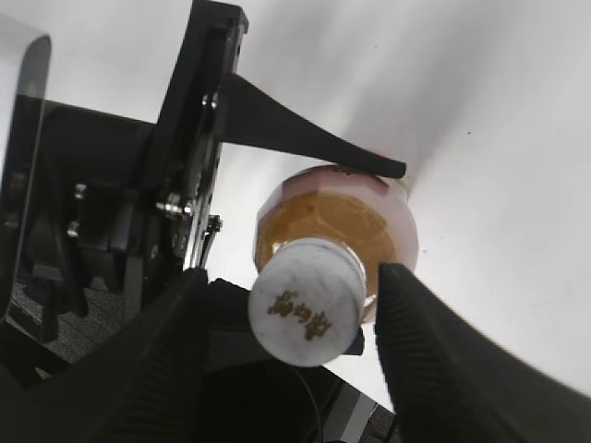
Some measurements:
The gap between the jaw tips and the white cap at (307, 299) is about 0.3 in.
